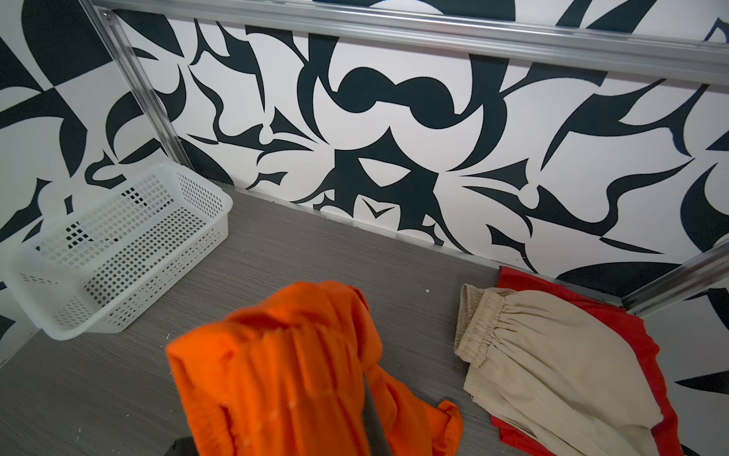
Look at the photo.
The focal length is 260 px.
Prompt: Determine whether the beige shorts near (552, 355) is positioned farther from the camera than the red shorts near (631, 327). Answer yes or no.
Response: No

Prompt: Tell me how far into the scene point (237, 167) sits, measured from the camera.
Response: It's roughly 0.714 m from the lens.

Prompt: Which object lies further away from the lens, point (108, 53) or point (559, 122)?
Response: Point (108, 53) is deeper.

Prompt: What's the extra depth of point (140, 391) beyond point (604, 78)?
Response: Just about 0.102 m.

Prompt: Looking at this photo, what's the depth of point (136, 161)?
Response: 0.658 m from the camera.

